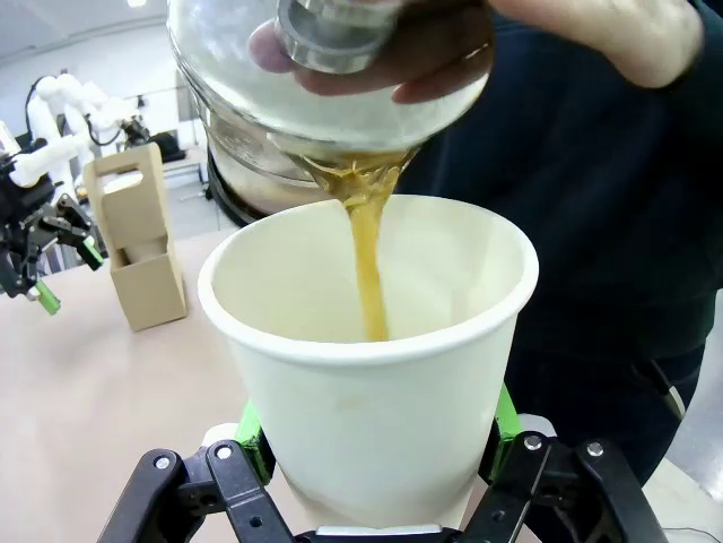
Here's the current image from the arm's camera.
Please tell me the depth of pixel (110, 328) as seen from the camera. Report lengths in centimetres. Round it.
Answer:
51 cm
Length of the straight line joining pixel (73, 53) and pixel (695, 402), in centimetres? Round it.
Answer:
737 cm
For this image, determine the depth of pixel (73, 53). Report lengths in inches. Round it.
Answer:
167 in
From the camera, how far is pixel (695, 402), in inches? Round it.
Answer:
52 in
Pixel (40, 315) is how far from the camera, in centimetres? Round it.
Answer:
55 cm
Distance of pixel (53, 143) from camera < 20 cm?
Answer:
no
